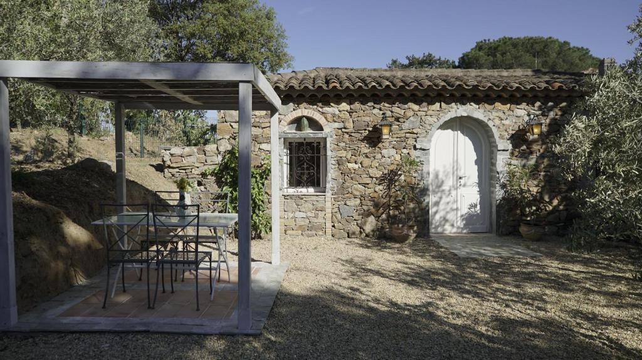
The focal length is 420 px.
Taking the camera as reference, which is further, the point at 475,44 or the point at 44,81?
the point at 475,44

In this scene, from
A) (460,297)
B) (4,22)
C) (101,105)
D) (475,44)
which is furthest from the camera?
(475,44)

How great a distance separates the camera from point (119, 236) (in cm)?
572

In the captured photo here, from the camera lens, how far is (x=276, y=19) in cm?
1825

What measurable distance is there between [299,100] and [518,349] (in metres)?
5.57

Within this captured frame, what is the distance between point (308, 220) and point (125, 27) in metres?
6.54

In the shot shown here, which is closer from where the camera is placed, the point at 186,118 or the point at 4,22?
the point at 4,22

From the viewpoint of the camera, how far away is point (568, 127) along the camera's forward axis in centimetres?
448

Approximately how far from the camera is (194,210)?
18.7 feet

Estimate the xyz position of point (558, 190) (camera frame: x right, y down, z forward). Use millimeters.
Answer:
(4526, 203, 8023)

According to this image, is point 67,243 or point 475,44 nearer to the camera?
point 67,243

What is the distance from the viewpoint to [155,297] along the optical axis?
393 cm

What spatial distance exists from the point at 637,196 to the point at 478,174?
4.83 metres

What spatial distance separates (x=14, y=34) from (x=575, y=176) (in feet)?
32.0

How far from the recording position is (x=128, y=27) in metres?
10.1

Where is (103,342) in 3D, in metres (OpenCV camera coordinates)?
(-1.70, 1.27, 3.30)

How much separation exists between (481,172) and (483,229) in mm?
1133

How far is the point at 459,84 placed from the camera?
7406 mm

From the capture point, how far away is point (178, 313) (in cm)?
387

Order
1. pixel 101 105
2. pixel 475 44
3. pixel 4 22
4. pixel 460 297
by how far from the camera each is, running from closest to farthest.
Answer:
pixel 460 297 → pixel 4 22 → pixel 101 105 → pixel 475 44

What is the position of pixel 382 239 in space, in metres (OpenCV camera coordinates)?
(1.14, 1.11, 7.87)

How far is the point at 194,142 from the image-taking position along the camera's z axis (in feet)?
33.8

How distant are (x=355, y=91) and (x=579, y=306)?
4.80 meters
